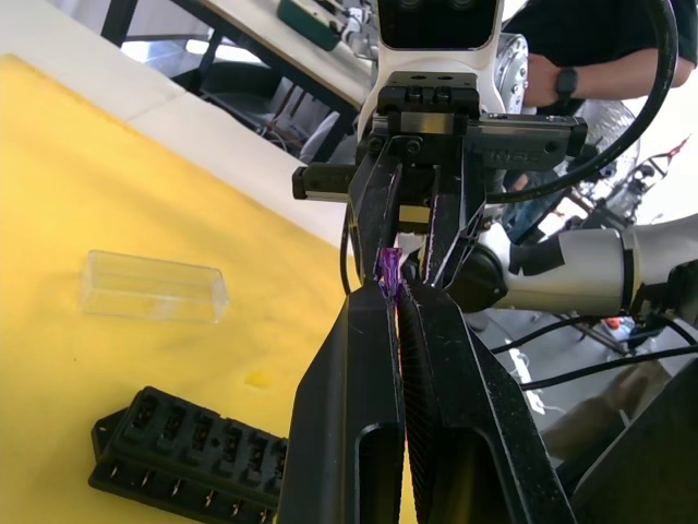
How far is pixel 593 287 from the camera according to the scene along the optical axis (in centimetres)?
32.3

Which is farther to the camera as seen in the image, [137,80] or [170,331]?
[137,80]

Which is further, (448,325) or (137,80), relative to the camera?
(137,80)

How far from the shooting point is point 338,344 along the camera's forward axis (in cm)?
7.1

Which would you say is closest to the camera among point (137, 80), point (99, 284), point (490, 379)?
point (490, 379)

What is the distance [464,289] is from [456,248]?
21.8cm

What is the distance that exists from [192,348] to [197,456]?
0.094 metres

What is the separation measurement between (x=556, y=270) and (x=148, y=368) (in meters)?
0.295

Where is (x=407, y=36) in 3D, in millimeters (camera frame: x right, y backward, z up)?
(22, -165, 84)

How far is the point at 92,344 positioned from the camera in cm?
24.6

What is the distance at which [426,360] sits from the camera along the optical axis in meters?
0.066

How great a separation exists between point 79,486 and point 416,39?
241mm

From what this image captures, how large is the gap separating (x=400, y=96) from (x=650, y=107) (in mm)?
89

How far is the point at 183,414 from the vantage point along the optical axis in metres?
0.214

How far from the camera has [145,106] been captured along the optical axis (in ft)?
1.786

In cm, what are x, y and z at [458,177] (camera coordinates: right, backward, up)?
(3.6, -14.2, 2.6)

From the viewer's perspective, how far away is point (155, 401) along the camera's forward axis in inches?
8.30

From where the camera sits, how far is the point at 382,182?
0.474 ft

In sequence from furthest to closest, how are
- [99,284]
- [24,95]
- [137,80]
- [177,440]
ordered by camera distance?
[137,80], [24,95], [99,284], [177,440]

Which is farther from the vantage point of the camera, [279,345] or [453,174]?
[279,345]

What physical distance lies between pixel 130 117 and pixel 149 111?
46 millimetres

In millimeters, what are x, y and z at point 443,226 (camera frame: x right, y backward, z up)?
(27, -125, 8)

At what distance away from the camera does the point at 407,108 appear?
163 millimetres
